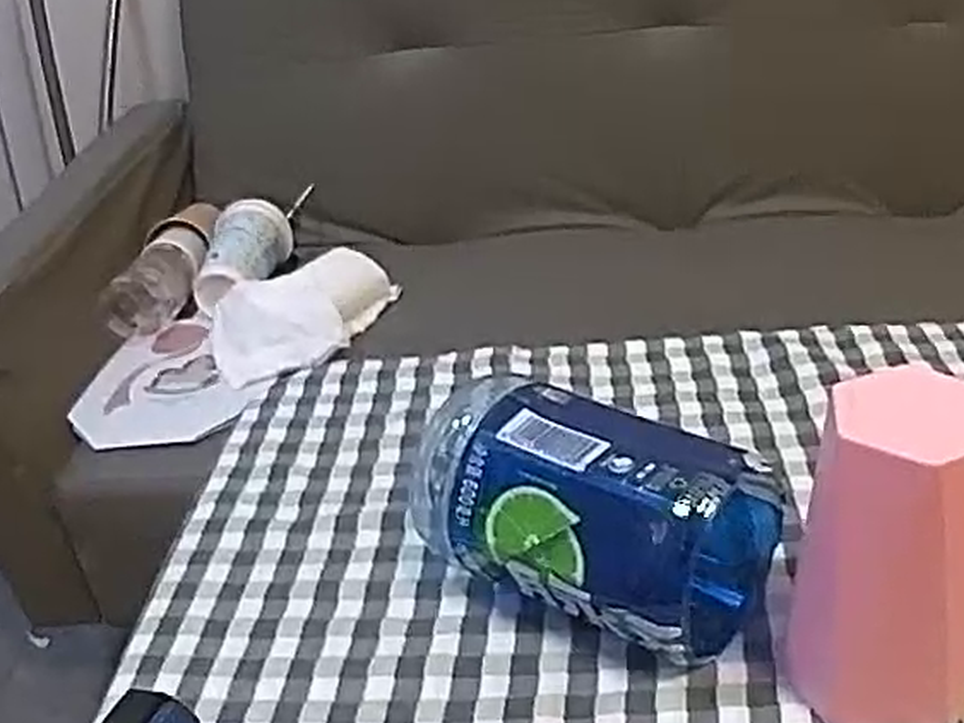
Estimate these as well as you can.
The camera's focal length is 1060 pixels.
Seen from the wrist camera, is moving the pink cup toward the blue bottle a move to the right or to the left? left
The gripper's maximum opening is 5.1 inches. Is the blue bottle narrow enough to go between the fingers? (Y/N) Y
